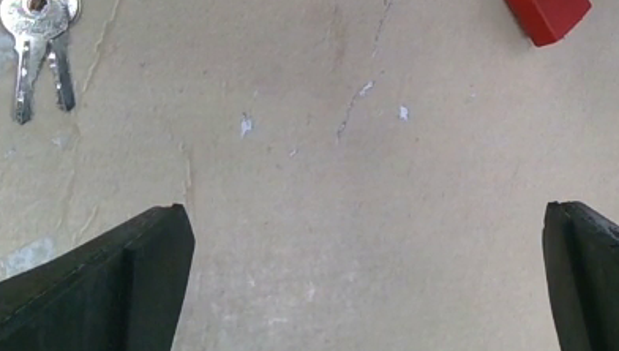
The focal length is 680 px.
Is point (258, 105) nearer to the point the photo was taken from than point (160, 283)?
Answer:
No
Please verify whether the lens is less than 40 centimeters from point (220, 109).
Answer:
Yes
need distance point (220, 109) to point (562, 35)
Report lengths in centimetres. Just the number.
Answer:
15.9
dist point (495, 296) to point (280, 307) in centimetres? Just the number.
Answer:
11.3
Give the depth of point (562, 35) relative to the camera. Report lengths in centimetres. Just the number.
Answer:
29.7
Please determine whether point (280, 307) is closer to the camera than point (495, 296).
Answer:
Yes
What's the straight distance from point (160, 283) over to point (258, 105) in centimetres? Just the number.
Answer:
13.9
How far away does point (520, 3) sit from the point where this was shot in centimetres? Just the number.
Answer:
29.6
